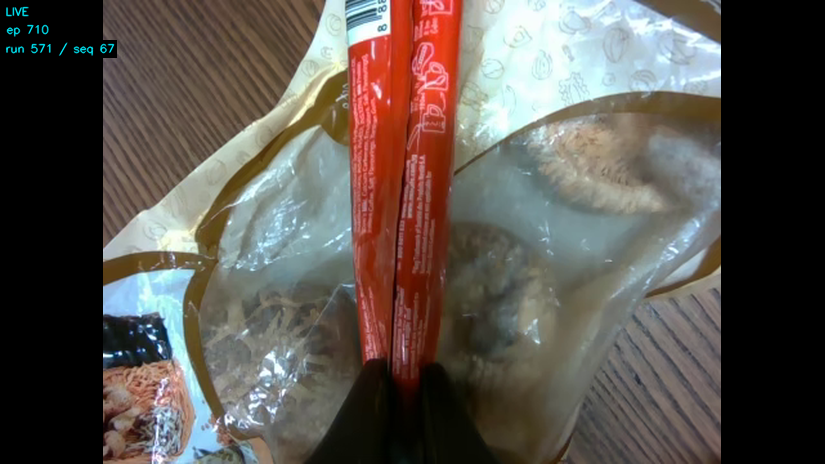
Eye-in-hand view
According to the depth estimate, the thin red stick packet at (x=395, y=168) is 4 inches from the camera.
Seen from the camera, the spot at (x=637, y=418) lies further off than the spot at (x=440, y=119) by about 1 inch.
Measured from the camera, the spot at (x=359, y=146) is 4 inches away.
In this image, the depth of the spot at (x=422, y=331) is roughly 3 inches.
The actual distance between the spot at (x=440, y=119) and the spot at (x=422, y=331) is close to 2 inches.
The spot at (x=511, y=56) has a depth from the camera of 4 inches.
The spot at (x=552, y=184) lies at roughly 4 inches from the camera.
